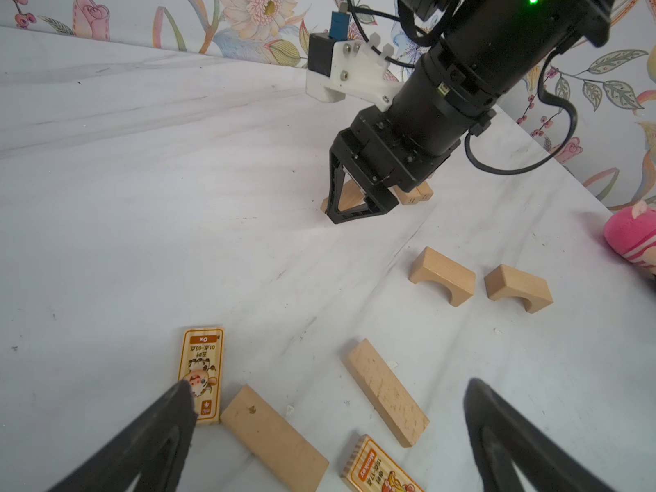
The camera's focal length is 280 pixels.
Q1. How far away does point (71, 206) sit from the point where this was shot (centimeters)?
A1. The depth is 25.6 centimeters.

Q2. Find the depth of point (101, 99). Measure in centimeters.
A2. 34.4 centimeters.

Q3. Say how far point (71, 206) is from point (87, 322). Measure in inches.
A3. Around 4.5 inches, point to point.

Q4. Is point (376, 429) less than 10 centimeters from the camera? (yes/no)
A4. no

